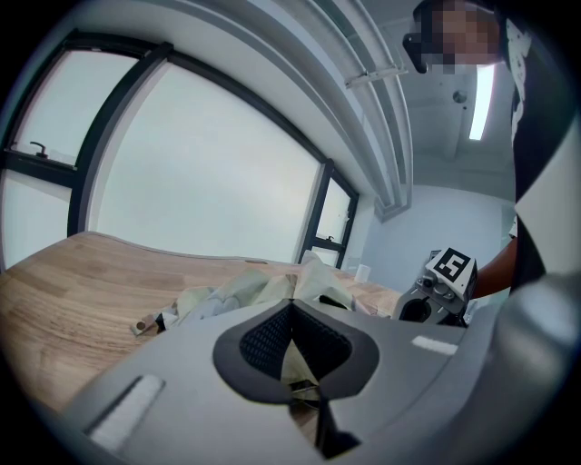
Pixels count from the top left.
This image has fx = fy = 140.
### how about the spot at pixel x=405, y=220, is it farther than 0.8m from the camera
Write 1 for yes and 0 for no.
1

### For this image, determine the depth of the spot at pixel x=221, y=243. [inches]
34.7in

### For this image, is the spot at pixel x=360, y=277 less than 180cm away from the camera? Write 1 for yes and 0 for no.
1

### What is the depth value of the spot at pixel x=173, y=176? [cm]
60.5cm

